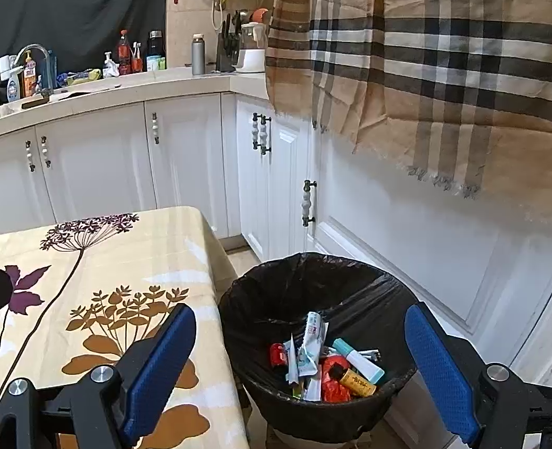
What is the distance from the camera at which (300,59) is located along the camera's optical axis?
1.965 feet

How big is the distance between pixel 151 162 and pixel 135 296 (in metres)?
0.962

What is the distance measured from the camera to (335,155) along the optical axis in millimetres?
648

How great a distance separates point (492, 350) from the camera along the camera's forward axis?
36.3 centimetres

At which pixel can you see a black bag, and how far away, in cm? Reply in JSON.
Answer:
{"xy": [342, 283], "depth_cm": 50.3}

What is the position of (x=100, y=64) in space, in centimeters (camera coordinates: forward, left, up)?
(136.8, 93.9, 83.0)

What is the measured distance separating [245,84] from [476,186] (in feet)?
2.780

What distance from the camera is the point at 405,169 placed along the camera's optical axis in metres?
0.402

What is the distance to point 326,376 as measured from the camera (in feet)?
1.355

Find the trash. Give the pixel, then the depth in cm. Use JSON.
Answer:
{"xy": [331, 362], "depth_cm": 42.6}

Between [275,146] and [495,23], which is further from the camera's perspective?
[275,146]

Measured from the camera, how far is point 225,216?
1409 mm

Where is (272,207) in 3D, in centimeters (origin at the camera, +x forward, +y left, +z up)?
(104.6, 1.1, 5.4)

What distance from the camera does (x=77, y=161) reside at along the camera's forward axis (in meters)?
1.031

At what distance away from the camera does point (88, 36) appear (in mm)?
1274

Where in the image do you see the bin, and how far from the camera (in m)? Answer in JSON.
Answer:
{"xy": [278, 415], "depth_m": 0.326}

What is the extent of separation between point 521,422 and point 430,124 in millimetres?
369

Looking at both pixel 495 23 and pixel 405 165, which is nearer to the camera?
pixel 495 23

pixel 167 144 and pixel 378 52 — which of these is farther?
pixel 167 144

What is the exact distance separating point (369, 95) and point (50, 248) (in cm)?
52.0
